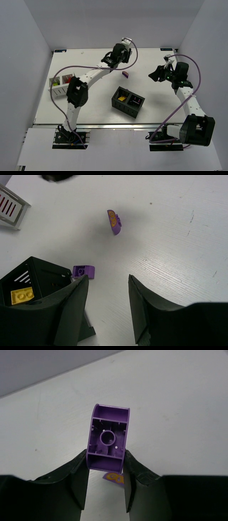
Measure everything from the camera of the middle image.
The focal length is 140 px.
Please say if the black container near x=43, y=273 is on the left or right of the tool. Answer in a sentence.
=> From the hand's current position, the black container near x=43, y=273 is to the left.
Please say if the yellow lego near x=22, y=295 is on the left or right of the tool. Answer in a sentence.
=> From the hand's current position, the yellow lego near x=22, y=295 is to the left.
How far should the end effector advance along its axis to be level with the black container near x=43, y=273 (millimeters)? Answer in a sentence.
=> Counting only the direction the gripper points, the black container near x=43, y=273 is ahead of the jaw tips by 83 millimeters.
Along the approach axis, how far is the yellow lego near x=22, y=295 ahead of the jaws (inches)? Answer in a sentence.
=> The remaining forward travel before the fingers are even with the yellow lego near x=22, y=295 is 2.0 inches.
